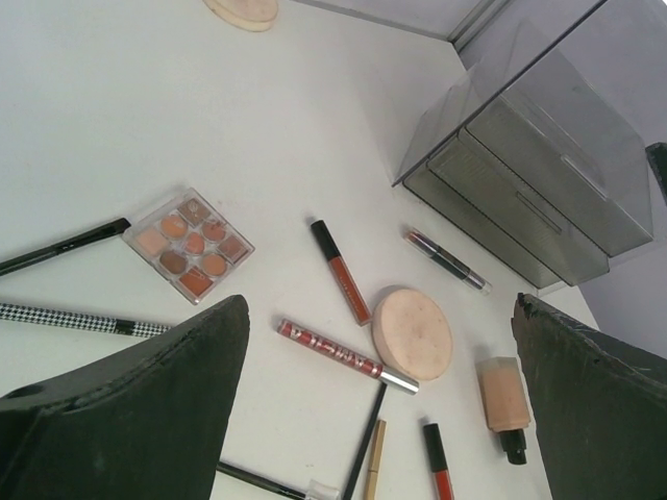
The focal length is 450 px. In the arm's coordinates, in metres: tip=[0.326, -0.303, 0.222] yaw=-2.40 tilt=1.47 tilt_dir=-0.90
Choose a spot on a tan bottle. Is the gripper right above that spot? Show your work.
Tan bottle: at (503, 396)
Spot straight below the gripper: (197, 418)
Error right in the image ~ 0.275 m
Error up in the image ~ 0.050 m
Image right, in the arm's axes = (cos(yaw), sin(yaw)) = (cos(-2.40), sin(-2.40)) = (-0.737, -0.675)
Image up, in the arm's axes = (-sin(yaw), cos(yaw)) = (0.675, -0.737)
Move = error right * image right + error up * image up = 0.275 * (-0.737, -0.675) + 0.050 * (0.675, -0.737) = (-0.169, -0.222) m
Target = tip + move = (0.326, -0.303) + (-0.169, -0.222) = (0.157, -0.525) m
Length of the move = sqrt((-0.169)**2 + (-0.222)**2) = 0.279 m
Lined up (within 0.02 m)? 0.279 >= 0.02, so no
